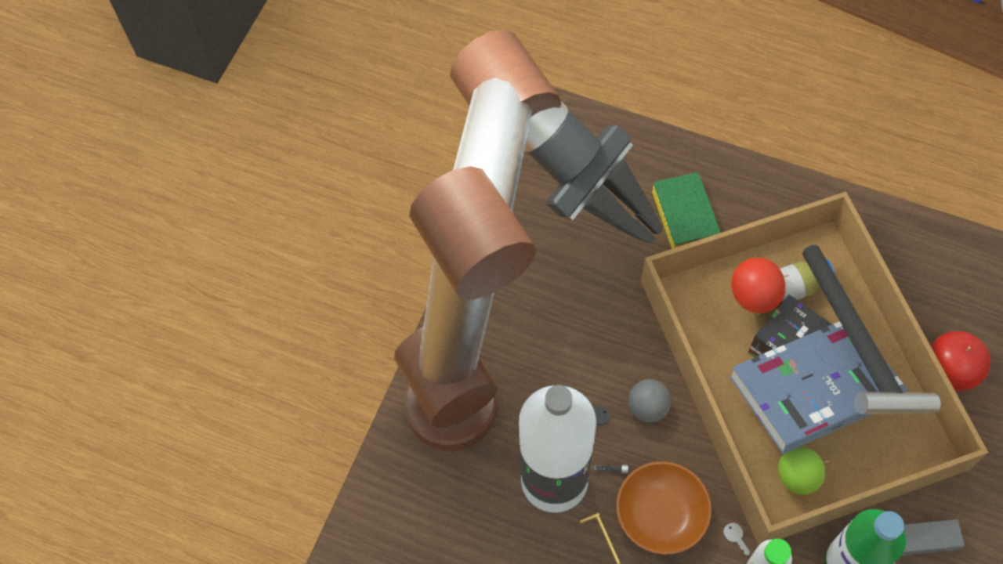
Let me know the depth of point (685, 251).
(A) 2.7 feet
(B) 5.6 feet
(B) 5.6 feet

the depth at the bottle near (869, 540)?
(A) 2.2 feet
(B) 4.7 feet
(B) 4.7 feet

Range to the block near (932, 536)?
(A) 7.4 feet
(B) 5.1 feet
(B) 5.1 feet

How far does the book near (806, 386) lie from the point of view of this shot?
(A) 5.2 feet
(B) 3.3 feet
(A) 5.2 feet

Distance of the hammer near (867, 350) from the lens?
(A) 1.0 feet
(B) 5.2 feet
(C) 1.7 feet
(D) 3.0 feet
(B) 5.2 feet

Answer this for the image: point (911, 551) closer to the camera than point (124, 332)?
(A) No
(B) Yes
(B) Yes

What's the spatial distance between the hammer near (867, 350) and the bottle near (869, 540)?
(A) 0.9 feet
(B) 1.3 feet
(C) 0.5 feet
(D) 0.3 feet
(A) 0.9 feet

